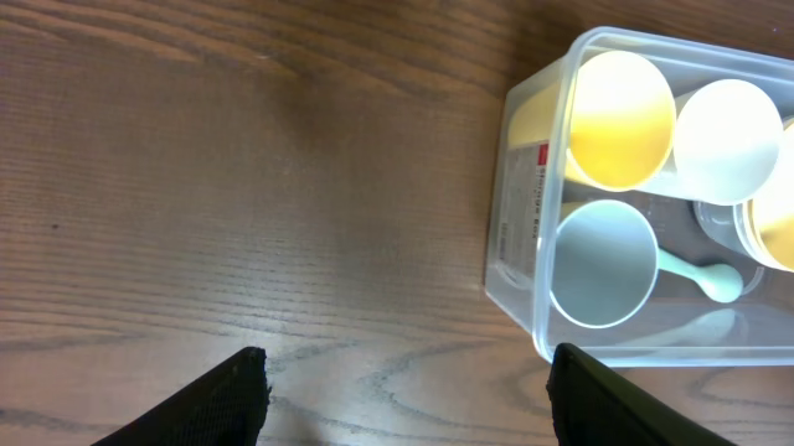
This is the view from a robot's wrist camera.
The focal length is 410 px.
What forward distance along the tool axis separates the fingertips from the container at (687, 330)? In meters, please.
0.181 meters
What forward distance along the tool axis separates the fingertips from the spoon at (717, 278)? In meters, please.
0.231 meters
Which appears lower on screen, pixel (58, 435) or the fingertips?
pixel (58, 435)
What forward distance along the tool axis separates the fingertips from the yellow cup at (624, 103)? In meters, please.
0.182 meters
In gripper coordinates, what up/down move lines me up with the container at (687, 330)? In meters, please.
down: 0.140 meters
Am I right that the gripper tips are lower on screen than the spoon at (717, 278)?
yes
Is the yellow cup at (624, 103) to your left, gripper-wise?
no
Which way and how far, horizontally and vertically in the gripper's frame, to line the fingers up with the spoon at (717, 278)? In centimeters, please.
right: 27.9 centimeters, down: 12.2 centimeters
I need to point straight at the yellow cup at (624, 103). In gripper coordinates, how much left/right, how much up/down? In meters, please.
right: 0.134 meters, up: 0.034 meters
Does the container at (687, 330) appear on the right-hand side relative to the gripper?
yes
